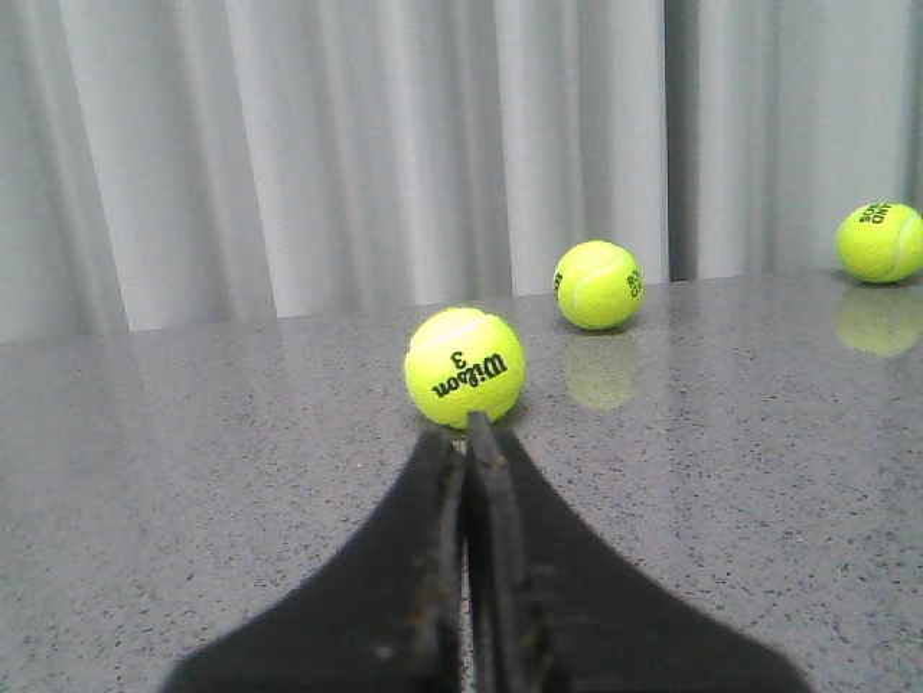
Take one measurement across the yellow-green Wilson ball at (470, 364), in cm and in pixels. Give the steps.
True size ~ 6.7 cm
Edge pixels: (406, 380), (524, 352)
Apparent size = sqrt((524 - 406)**2 + (380 - 352)**2) = 121 px
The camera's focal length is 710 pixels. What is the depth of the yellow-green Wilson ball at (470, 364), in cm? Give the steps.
Distance from the camera = focal length * true size / apparent size = 710 * 6.7 / 121 = 39.3 cm
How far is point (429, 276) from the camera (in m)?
0.660
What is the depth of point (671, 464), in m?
0.338
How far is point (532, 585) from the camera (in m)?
0.071
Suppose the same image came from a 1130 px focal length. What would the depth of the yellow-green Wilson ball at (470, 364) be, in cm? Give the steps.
Distance from the camera = focal length * true size / apparent size = 1130 * 6.7 / 121 = 62.6 cm
